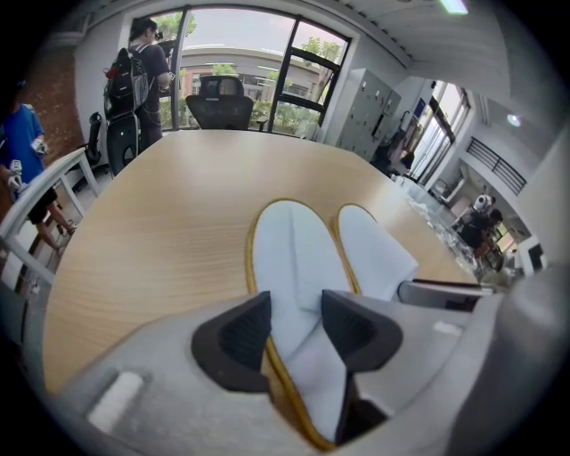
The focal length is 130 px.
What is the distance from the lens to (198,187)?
0.587ft

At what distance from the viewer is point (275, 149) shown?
0.385 meters

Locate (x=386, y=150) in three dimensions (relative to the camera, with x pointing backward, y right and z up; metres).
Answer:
(-2.229, 2.017, 1.571)

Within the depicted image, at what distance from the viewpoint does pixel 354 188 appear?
1.047ft

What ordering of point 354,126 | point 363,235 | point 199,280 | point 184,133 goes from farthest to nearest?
point 354,126, point 184,133, point 363,235, point 199,280

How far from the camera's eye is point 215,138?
36.6cm

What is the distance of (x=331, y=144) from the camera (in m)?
1.910

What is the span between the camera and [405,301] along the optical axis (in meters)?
0.112

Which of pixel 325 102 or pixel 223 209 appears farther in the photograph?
pixel 325 102

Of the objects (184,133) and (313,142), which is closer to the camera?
(184,133)

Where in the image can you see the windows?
(198, 46)

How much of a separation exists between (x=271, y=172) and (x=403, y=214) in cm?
36.6

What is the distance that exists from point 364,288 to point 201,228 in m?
0.192

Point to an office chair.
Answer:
(219,97)

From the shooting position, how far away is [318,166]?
0.362 meters

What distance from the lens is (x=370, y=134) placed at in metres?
1.773

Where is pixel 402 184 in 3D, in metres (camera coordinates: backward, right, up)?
(-2.735, 2.820, 1.043)

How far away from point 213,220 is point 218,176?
0.107 meters

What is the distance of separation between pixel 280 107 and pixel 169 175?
8.199ft
